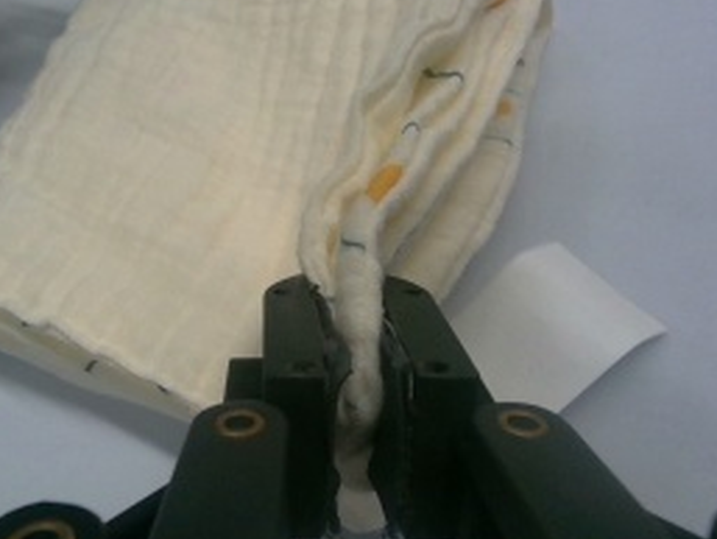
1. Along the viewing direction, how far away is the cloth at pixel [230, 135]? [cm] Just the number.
15.4
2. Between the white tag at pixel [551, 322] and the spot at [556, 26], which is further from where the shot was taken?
spot at [556, 26]
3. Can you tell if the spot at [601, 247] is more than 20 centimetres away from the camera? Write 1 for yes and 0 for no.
0
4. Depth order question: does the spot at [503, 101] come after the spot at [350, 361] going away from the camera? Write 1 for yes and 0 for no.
1
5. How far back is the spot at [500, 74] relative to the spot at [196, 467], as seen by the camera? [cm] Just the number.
6.5
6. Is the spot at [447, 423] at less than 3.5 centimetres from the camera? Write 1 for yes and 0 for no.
0
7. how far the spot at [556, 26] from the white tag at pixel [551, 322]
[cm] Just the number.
9.2
